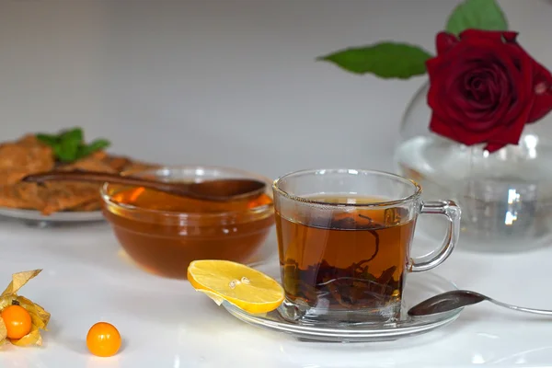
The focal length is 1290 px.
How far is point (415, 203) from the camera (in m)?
0.767
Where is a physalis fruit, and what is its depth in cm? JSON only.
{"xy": [103, 339], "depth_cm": 72.2}
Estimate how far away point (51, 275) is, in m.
0.853
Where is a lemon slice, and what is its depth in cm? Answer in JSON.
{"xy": [235, 285], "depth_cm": 76.0}
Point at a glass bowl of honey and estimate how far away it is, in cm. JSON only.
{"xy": [187, 221], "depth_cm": 82.9}
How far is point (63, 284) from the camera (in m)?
0.835
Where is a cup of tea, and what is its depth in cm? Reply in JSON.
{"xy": [351, 243], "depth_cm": 75.1}
